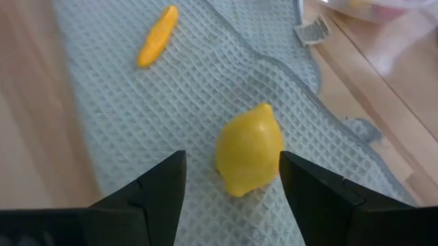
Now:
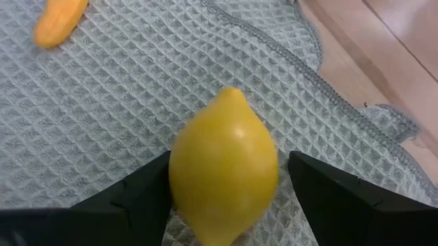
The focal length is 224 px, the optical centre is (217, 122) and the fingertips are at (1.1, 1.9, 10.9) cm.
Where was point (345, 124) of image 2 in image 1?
[333, 131]
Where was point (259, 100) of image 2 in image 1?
[276, 109]
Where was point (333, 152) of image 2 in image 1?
[324, 148]
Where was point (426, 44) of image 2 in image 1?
[400, 81]
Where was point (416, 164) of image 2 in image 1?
[381, 159]
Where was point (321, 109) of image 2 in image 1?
[317, 119]
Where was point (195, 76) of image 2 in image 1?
[233, 92]
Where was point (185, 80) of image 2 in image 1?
[227, 94]
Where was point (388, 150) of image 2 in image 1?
[361, 149]
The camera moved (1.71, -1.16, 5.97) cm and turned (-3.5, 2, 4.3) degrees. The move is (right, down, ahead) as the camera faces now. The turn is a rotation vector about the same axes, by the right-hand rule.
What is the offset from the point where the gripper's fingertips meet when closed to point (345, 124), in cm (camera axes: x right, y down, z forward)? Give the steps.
In image 1: (333, 131)
Lens distortion: small
With the camera's turn undone = (333, 131) rotated by (3.5, -2, -4.3) degrees = (323, 109)
Disparity in x = 323 - 345 = -22 px
Pixels from centre = 323 - 217 = 106 px
Depth = (focal length * move right - pixels from centre * move ahead) / disparity = (224 * 1.71 - 106 * 5.97) / (-22) = (383.04 - 632.82) / (-22) = -249.78 / (-22) = 11.4 cm
Right of the camera = (x - centre x) * depth / focal length = (345 - 217) * 11.4 / 224 = 6.5 cm
Down from the camera = (y - centre y) * depth / focal length = (124 - 122) * 11.4 / 224 = 0.1 cm
Offset = (right, down, depth) - fingertips = (6.5, 0.1, 11.4) - (1.1, 1.9, 10.9) = (5.4, -1.8, 0.5) cm
Would closing now pinch that exact spot? no
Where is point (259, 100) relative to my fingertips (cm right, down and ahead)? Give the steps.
In image 1: (276, 109)
Lens distortion: small
With the camera's turn undone = (276, 109) rotated by (3.5, -2, -4.3) degrees = (266, 91)
Disparity in y = 91 - 100 = -9 px, too small to triangulate
Estimated depth ~ 11.5 cm
Right of the camera = (x - centre x) * depth / focal length = (259 - 217) * 11.5 / 224 = 2.2 cm
Down from the camera = (y - centre y) * depth / focal length = (100 - 122) * 11.5 / 224 = -1.1 cm
Offset = (right, down, depth) - fingertips = (2.2, -1.1, 11.5) - (1.1, 1.9, 10.9) = (1.1, -3.0, 0.6) cm
Would closing now pinch that exact spot? no
